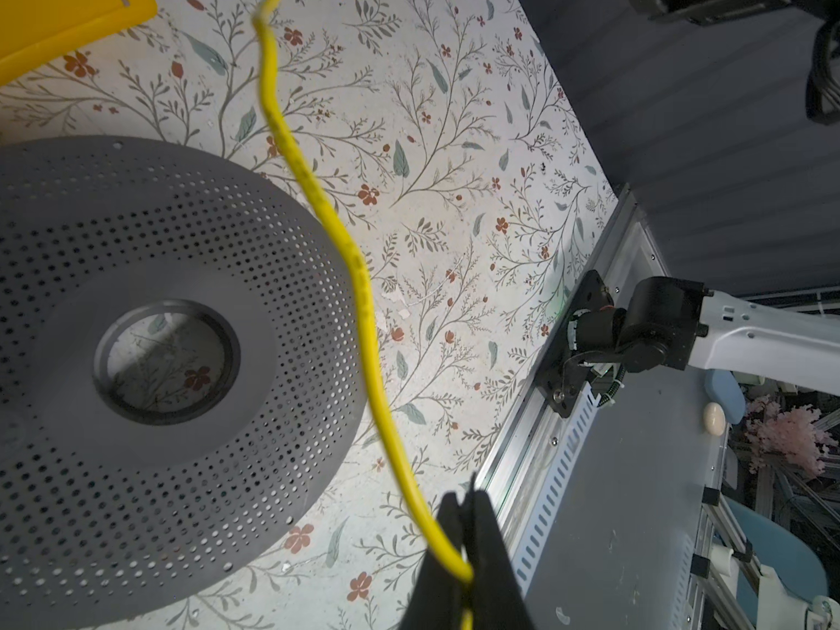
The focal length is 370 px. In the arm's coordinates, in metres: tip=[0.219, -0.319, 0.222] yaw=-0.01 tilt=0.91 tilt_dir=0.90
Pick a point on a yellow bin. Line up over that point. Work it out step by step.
Yellow bin: pixel (32, 16)
Where the gripper would land: (298, 447)
Gap right in the picture ≈ -0.132 m
Gap up in the picture ≈ 0.193 m
Picture right, in the arm's axes = (cos(yaw), sin(yaw)) = (cos(-0.01), sin(-0.01)) = (1.000, -0.010)
Picture up, in the arm's axes = (-sin(yaw), cos(yaw)) = (0.010, 1.000)
Move = gap right * picture right + gap up * picture up = -0.132 * (1.000, -0.010) + 0.193 * (0.010, 1.000) = (-0.130, 0.194) m
New position = tip + move = (0.219, -0.319) + (-0.130, 0.194) = (0.089, -0.125) m
Length of the move = sqrt((-0.130)^2 + 0.194^2) = 0.234 m
Lined up already (within 0.02 m)? 0.234 >= 0.02, so no
